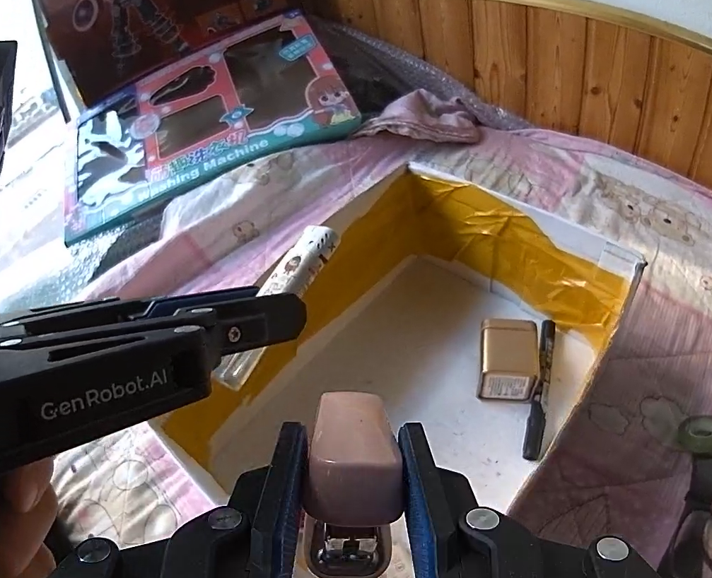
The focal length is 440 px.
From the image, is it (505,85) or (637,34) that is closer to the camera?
(637,34)

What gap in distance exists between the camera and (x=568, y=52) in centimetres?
50.1

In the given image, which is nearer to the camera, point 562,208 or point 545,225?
point 545,225

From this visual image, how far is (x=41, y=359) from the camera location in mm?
75

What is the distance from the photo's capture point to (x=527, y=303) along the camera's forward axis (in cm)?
39.0

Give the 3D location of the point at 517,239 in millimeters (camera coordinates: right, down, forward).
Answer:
(138, -43, 353)

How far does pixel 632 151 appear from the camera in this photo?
1.738 feet

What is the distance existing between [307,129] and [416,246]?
0.259 metres

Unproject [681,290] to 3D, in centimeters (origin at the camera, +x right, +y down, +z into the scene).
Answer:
(35.8, -0.7, 38.3)

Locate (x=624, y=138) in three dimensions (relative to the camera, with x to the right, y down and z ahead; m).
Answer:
(0.393, -0.228, 0.526)

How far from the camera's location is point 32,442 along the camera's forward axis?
65mm

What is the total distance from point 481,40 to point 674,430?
0.588 m

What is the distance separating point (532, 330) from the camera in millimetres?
328

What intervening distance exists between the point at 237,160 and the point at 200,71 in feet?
0.766

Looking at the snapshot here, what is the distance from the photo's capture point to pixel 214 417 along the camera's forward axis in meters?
0.325

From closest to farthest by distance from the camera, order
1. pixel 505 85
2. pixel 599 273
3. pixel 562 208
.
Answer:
pixel 599 273, pixel 562 208, pixel 505 85

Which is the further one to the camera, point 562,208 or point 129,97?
point 129,97

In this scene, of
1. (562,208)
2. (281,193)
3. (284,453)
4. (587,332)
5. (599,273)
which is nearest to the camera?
(284,453)

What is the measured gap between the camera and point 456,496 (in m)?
0.088

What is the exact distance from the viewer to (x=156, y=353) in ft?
0.304

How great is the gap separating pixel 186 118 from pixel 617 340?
0.664 m

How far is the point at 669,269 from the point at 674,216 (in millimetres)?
113

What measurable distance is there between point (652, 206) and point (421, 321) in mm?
371
